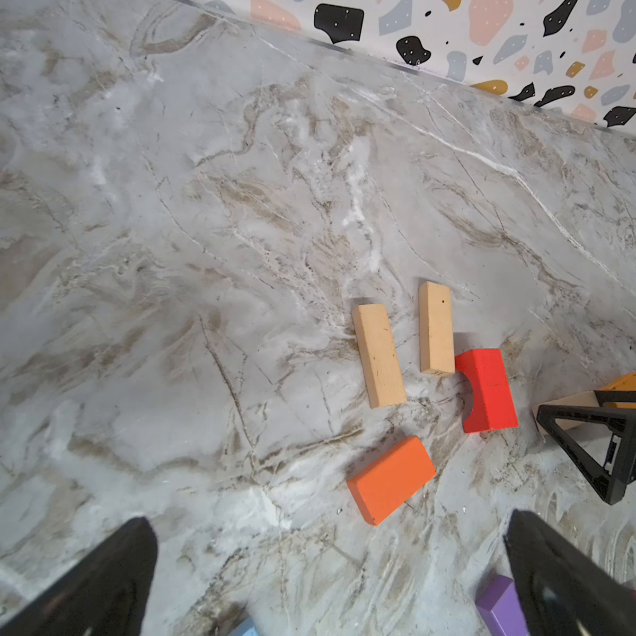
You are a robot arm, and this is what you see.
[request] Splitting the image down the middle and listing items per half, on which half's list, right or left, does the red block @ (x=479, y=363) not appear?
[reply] left
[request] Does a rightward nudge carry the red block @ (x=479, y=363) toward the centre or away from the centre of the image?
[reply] away from the centre
